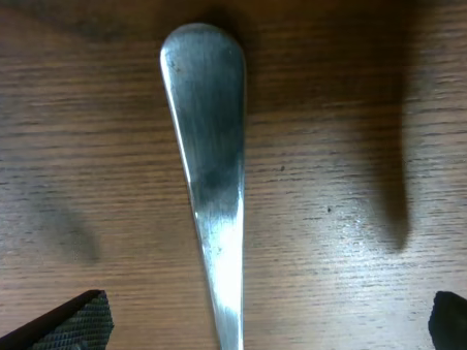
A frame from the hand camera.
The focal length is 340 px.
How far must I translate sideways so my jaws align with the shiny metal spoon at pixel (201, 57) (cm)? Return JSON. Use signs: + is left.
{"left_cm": 1.4}
